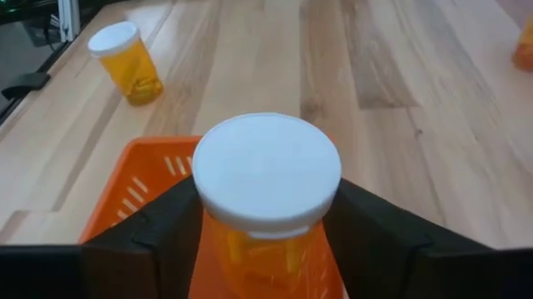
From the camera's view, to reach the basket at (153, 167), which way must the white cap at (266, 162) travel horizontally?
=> left
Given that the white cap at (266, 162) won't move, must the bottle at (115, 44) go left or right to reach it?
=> right
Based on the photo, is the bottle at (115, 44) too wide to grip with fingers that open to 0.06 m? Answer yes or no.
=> no
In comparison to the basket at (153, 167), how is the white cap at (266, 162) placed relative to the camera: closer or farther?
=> closer
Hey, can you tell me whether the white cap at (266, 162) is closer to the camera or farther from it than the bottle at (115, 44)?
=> closer
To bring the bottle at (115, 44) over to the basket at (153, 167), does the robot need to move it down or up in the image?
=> down
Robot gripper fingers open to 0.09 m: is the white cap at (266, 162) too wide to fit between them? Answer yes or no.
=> no
